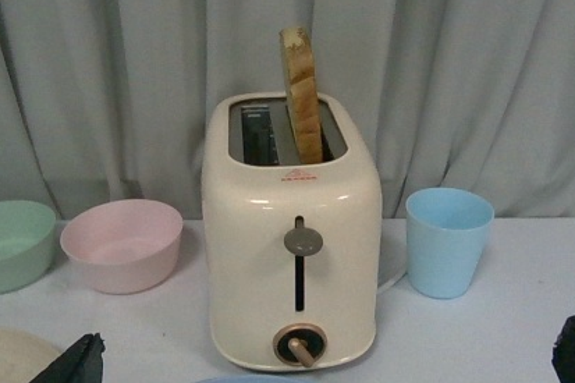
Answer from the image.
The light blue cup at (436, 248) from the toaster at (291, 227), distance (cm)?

17.8

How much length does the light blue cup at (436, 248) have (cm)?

10.0

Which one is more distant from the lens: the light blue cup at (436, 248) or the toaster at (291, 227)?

light blue cup

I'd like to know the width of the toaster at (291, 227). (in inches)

4.7

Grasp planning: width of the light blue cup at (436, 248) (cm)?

6.5

